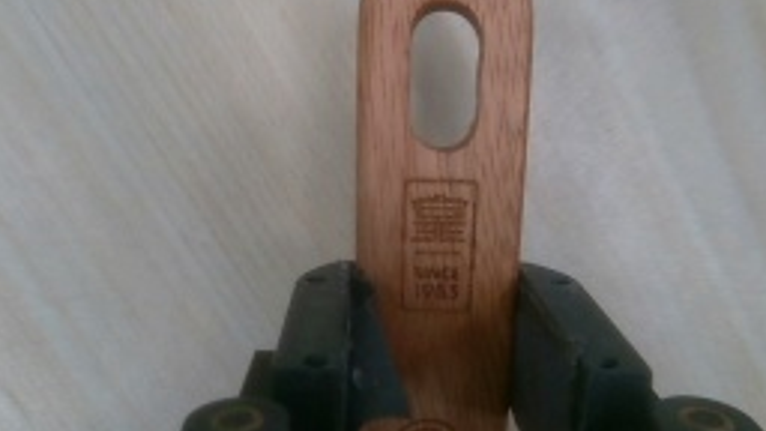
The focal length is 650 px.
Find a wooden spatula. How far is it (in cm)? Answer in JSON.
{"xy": [438, 196], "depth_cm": 8.6}
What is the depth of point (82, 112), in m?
0.124
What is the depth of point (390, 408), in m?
0.082
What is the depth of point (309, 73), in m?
0.123
